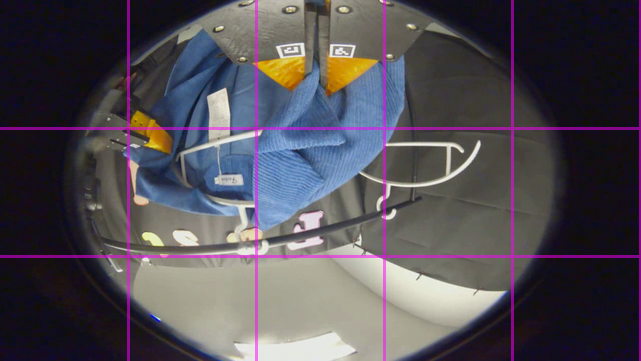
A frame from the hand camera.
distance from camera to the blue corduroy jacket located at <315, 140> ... 11.9 cm
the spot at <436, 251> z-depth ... 74.4 cm
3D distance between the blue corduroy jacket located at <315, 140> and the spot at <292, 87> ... 5.5 cm
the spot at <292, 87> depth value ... 11.1 cm
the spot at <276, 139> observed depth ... 11.6 cm
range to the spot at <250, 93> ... 16.5 cm
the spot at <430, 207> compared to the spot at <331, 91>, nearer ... the spot at <331, 91>
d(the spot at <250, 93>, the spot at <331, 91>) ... 11.8 cm
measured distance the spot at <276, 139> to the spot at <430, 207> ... 97.9 cm
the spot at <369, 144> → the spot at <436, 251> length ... 110.6 cm
